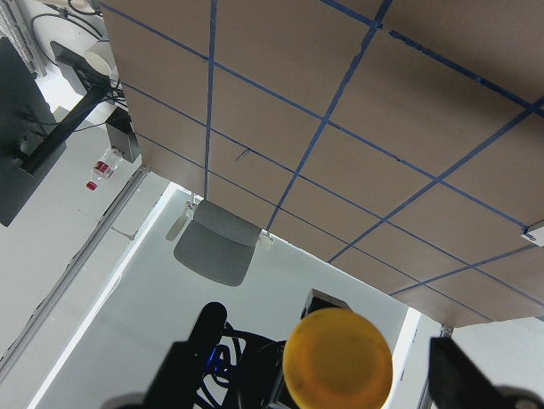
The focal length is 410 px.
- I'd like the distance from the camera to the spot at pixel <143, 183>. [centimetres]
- Maybe 144.1 cm.
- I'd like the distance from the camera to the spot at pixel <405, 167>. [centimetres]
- Maybe 78.6 cm.
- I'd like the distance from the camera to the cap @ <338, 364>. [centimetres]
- Maybe 19.4 cm.
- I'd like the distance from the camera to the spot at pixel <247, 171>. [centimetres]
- Maybe 109.9 cm.
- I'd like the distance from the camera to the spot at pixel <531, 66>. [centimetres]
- Maybe 50.2 cm.
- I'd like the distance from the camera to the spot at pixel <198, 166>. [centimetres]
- Maybe 120.6 cm.
